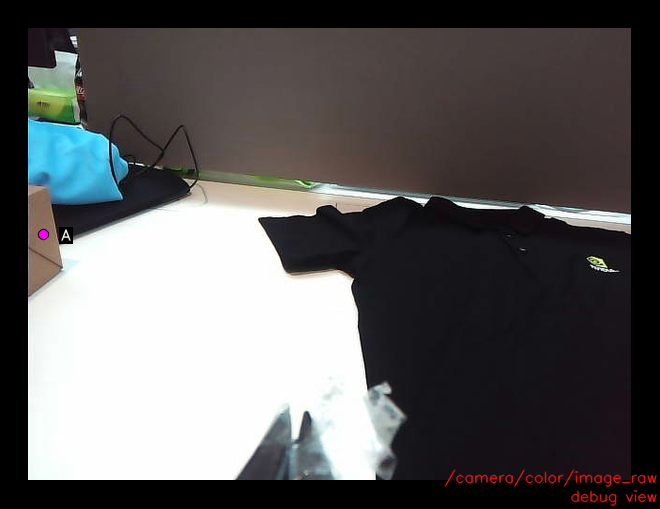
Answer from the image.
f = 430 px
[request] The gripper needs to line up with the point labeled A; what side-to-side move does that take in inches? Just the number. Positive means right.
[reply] -11.0
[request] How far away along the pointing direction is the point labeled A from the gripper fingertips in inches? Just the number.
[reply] 12.1
